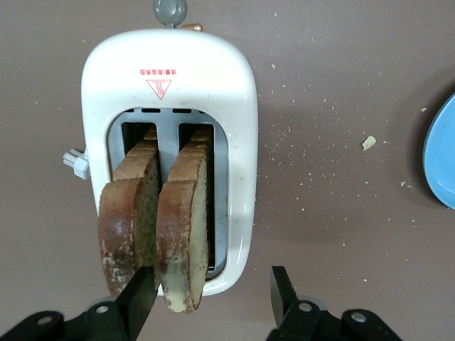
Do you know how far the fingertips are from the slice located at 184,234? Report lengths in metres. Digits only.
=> 0.036
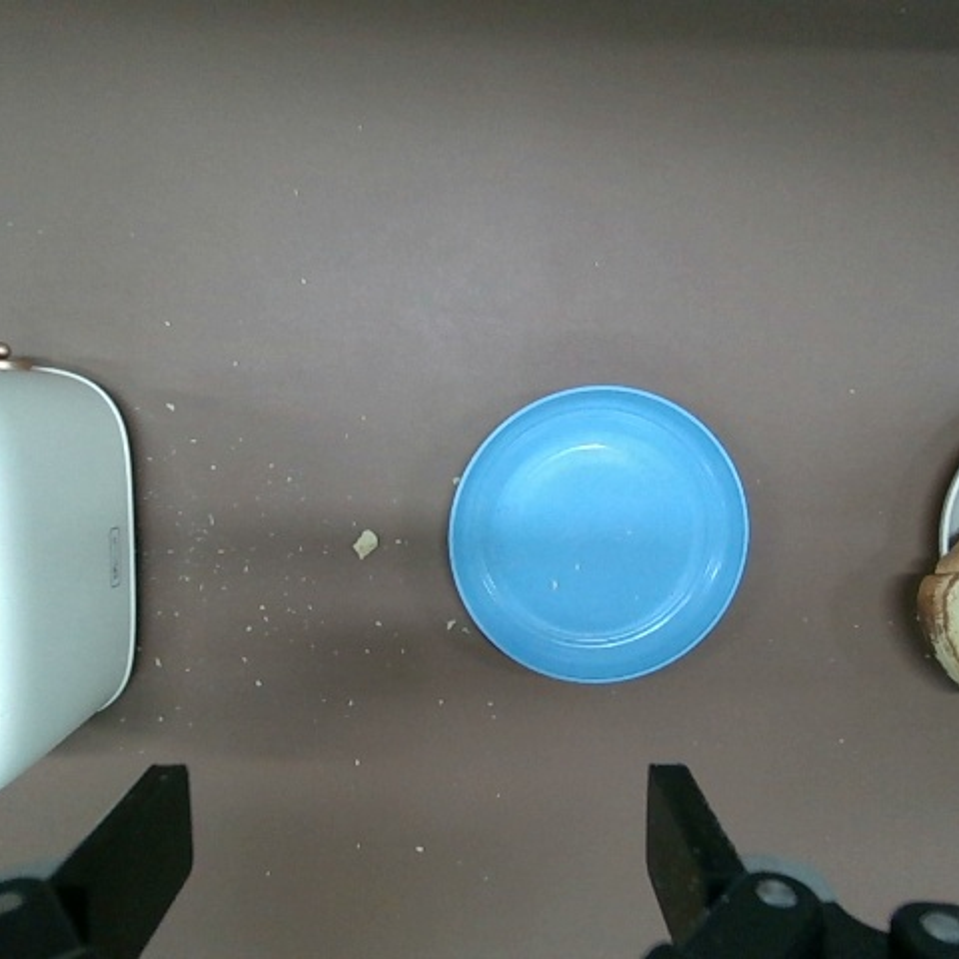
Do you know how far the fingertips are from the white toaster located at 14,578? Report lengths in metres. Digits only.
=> 0.296
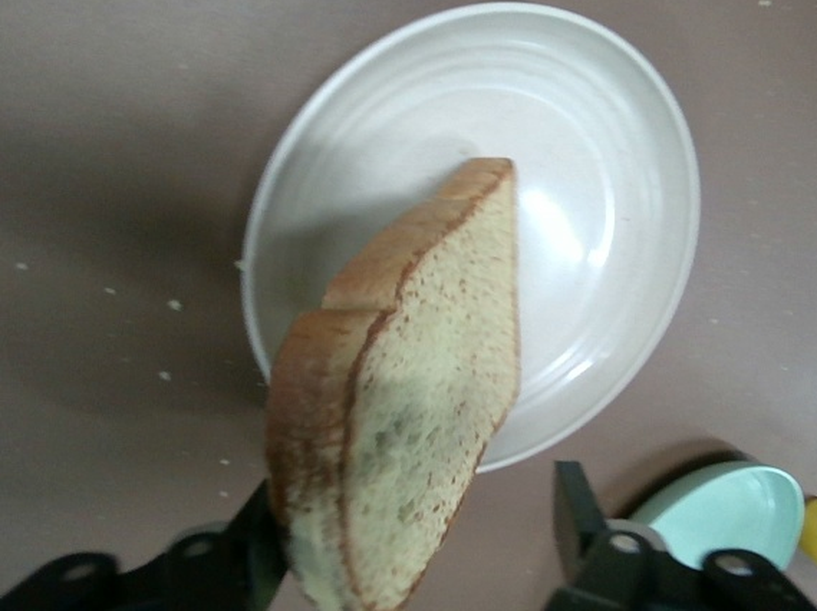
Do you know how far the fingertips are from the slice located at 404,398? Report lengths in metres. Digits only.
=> 0.043
